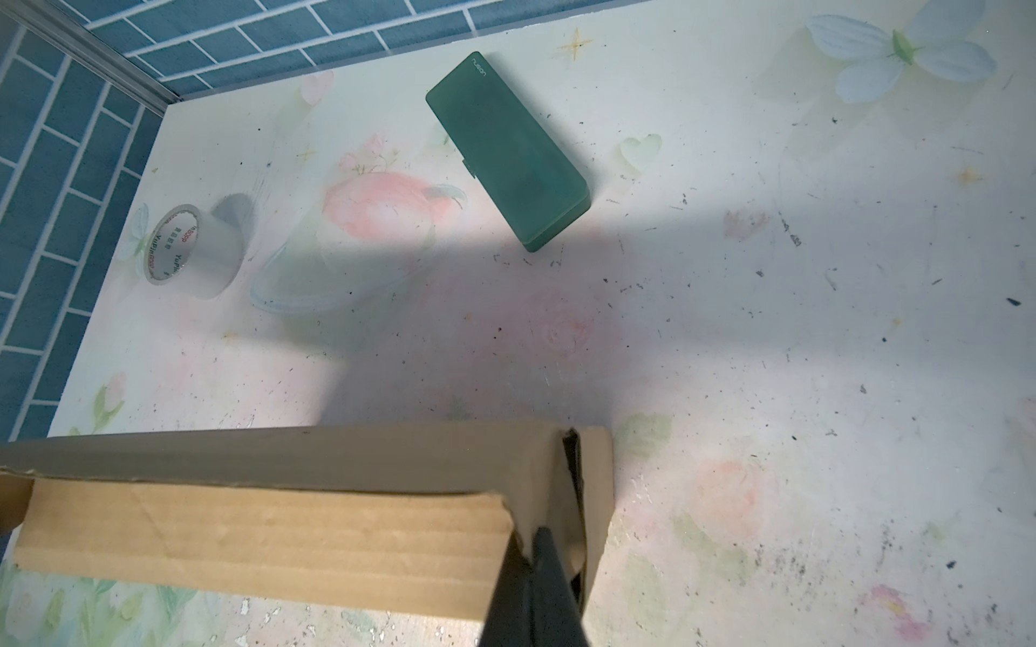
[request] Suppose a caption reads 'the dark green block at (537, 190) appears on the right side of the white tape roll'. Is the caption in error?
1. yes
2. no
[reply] 2
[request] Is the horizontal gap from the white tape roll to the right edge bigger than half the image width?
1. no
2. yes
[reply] 2
